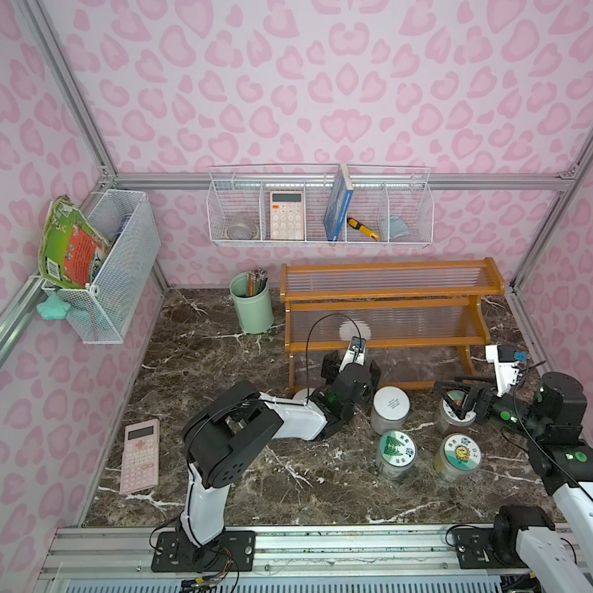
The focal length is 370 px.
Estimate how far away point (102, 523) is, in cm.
78.8
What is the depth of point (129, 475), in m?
0.838
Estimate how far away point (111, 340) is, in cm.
81.4
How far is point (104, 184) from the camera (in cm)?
92.2
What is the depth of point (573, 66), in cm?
79.7
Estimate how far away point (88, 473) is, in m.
0.883
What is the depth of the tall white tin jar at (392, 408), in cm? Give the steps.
Endpoints: (392, 386), (392, 430)
True size ≈ 10.0 cm
Apparent size = 430 - 386 = 44 px
Distance from the camera = focal length · true size / apparent size = 370 · 10.0 / 44 = 84.1 cm
